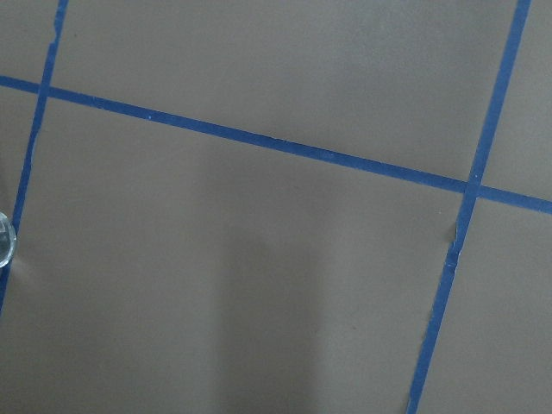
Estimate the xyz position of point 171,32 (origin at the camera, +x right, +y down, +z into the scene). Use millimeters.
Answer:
(-97, -158, 364)

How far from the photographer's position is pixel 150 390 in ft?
1.232

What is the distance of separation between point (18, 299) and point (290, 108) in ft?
1.066

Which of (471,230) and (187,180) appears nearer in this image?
(471,230)

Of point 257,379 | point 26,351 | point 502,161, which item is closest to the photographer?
point 502,161

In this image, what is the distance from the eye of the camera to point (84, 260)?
382 millimetres

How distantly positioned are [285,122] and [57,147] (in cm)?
22.2

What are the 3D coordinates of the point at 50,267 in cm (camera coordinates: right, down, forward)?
(-22.1, 6.1, 38.8)

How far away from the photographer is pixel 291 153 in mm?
351

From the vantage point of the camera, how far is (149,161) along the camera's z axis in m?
0.370

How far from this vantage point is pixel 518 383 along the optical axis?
0.328 meters

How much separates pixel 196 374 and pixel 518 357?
0.279 meters

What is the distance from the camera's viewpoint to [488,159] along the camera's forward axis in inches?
12.86

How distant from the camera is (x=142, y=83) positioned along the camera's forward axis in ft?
1.212

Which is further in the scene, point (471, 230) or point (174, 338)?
point (174, 338)

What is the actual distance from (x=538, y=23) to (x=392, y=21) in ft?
0.375

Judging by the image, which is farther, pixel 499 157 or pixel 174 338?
pixel 174 338

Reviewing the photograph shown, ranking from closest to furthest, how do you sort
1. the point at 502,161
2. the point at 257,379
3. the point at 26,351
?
the point at 502,161, the point at 257,379, the point at 26,351

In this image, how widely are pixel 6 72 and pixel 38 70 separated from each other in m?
0.036

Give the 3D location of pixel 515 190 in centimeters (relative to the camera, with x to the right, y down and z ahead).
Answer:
(19.4, -1.3, 32.4)

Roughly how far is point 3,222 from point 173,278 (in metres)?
0.174

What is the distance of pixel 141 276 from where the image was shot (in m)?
0.374

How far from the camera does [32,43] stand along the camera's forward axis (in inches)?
15.17
